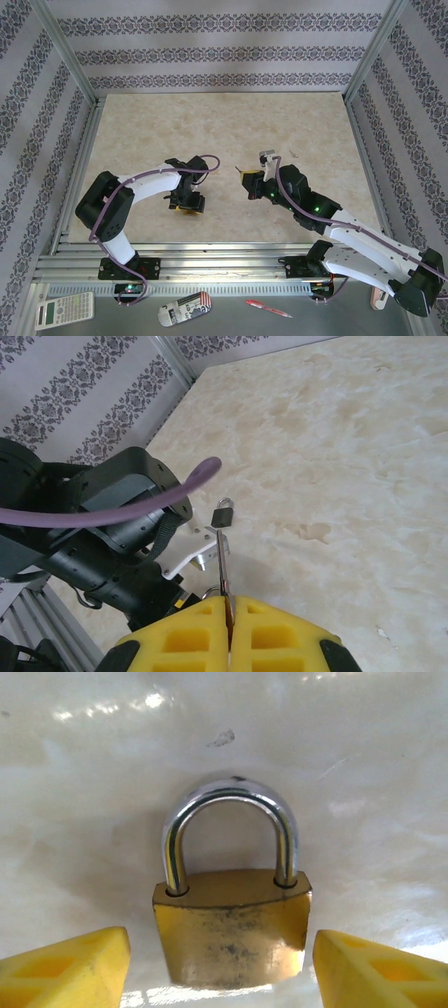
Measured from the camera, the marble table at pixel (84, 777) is 7.4 cm away.
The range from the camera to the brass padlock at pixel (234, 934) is 8.3 cm.
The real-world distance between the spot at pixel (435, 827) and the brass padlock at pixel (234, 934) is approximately 7.2 cm.
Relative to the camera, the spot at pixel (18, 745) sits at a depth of 6.9 cm.
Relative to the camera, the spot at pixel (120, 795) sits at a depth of 7.7 cm.
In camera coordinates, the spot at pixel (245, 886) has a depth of 8.5 cm.
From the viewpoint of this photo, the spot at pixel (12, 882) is 9.0 cm away.
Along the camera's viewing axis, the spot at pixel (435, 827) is 8.7 cm out.
